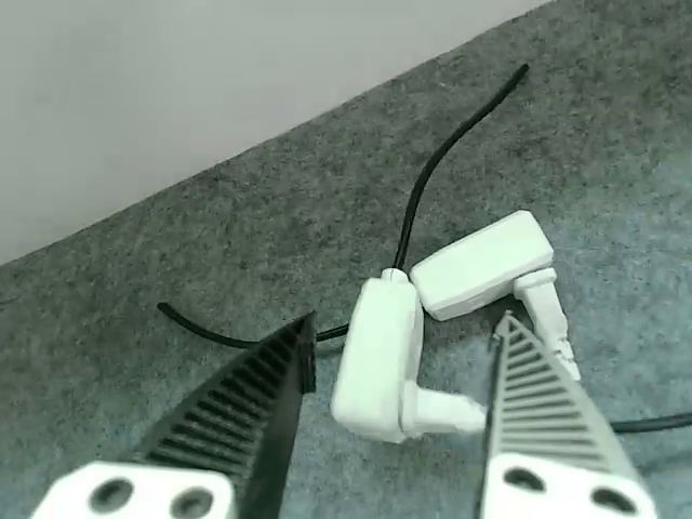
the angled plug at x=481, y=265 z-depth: 18 cm
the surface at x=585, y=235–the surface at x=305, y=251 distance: 12 cm
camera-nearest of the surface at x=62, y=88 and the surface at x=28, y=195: the surface at x=62, y=88
